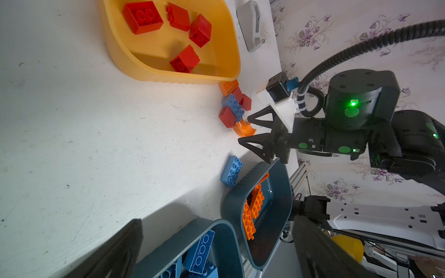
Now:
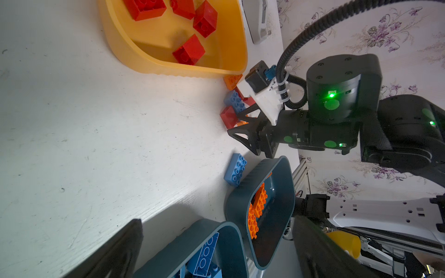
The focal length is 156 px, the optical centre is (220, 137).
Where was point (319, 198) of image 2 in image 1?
[318, 199]
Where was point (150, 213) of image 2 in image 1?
[148, 210]
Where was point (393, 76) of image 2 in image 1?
hidden
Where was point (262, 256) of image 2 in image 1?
[259, 256]
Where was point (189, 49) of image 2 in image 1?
[185, 59]
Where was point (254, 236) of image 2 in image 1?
[251, 237]
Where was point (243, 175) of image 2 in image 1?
[239, 177]
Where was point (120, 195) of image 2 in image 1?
[119, 192]
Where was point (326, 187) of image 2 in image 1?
[327, 191]
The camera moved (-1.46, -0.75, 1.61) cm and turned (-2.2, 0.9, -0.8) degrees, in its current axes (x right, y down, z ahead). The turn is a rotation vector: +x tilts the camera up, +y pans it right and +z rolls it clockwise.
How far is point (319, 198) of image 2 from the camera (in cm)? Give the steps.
Same point in image 1: (318, 199)
Lens distortion: small
Without the rotation = (318, 199) rotated by (2.2, -0.9, 0.8) degrees = (312, 193)
Shift in x = 312 - 319 = -7 px, too small to triangulate
Depth ≈ 46.3 cm
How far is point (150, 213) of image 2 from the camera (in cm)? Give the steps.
Same point in image 1: (148, 210)
Lens distortion: small, but non-square pixels can throw off triangulation
Depth ≈ 22.7 cm
